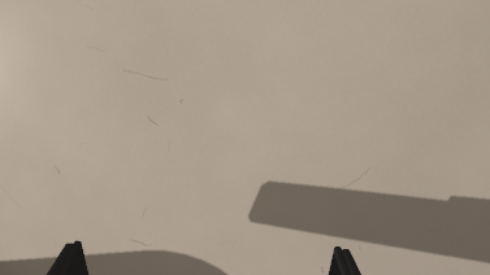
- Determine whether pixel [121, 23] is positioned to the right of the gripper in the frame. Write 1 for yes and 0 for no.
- 0
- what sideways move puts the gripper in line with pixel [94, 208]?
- I'd say 5 centimeters to the left.
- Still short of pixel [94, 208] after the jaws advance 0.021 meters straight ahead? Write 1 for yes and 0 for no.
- 1
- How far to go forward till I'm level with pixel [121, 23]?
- Pixel [121, 23] is 5 centimeters ahead.
